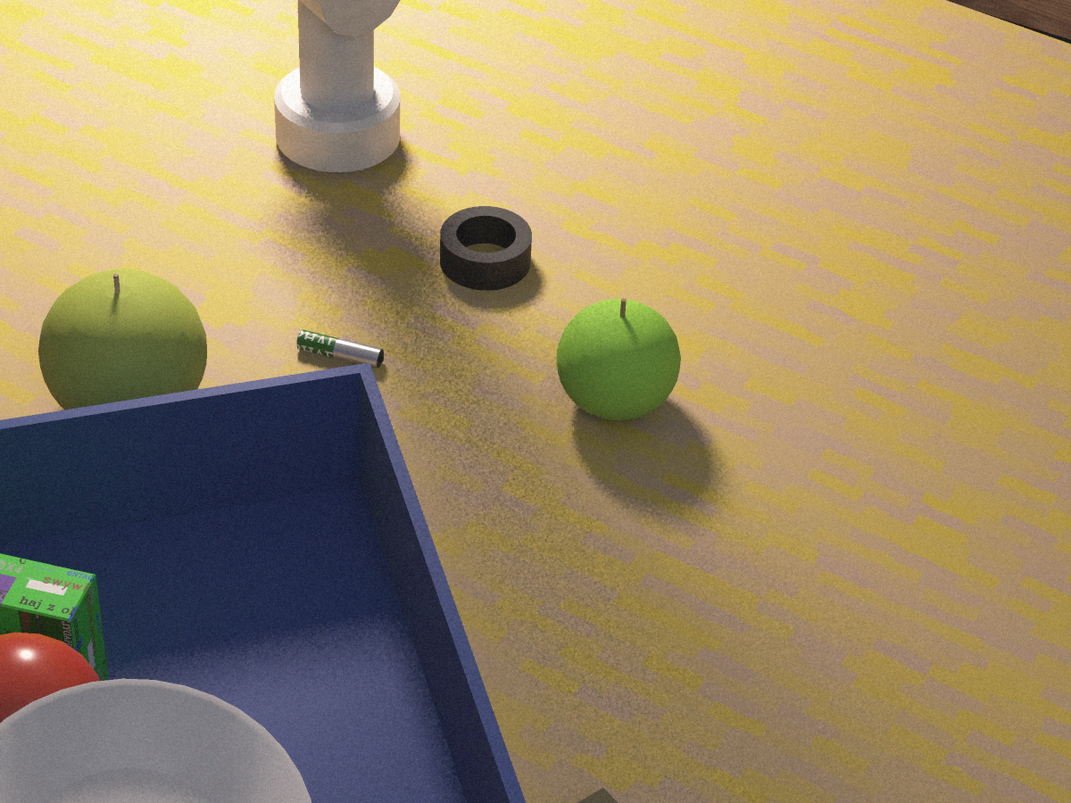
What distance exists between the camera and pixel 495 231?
4.168 feet

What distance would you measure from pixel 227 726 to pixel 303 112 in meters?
0.468

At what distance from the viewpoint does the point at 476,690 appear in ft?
3.090

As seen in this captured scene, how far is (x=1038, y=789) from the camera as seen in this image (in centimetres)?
101.2

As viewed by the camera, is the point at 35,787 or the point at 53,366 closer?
the point at 35,787

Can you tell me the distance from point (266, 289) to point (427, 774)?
33.8 cm

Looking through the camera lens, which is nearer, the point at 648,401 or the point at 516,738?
the point at 516,738

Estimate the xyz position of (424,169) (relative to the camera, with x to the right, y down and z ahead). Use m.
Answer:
(-0.063, -0.131, 1.325)

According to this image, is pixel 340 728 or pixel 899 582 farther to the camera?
pixel 899 582

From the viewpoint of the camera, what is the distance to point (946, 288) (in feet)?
4.150

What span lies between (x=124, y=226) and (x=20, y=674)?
403 mm

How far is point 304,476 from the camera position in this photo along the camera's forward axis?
1115mm

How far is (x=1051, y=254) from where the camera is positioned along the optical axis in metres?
1.291

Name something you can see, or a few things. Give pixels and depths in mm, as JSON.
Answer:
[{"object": "battery", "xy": [339, 348], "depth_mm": 1194}]

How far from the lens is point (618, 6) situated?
145.9 cm

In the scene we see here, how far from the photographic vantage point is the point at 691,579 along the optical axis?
1096 mm

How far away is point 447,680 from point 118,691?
14.0 centimetres

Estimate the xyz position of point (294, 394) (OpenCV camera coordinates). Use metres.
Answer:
(-0.111, -0.003, 1.079)
